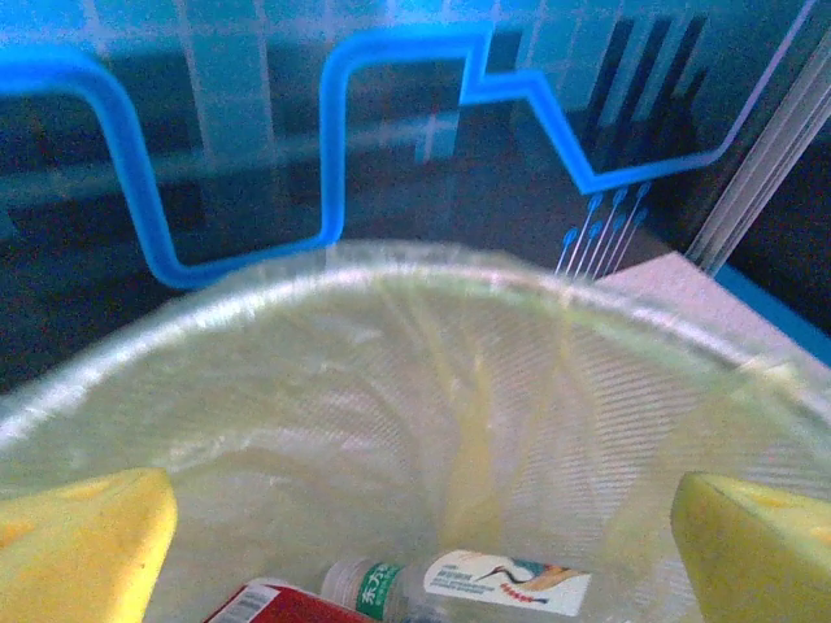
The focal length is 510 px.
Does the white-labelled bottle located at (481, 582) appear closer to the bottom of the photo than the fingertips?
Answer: Yes.
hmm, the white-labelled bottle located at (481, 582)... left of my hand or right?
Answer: Right for the white-labelled bottle located at (481, 582).
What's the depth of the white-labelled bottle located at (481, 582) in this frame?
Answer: The depth is 234 millimetres.
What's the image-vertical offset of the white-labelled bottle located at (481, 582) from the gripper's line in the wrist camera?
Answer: Looks like 146 millimetres down.
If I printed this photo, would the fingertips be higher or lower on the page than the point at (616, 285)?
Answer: The fingertips are lower in the photo.
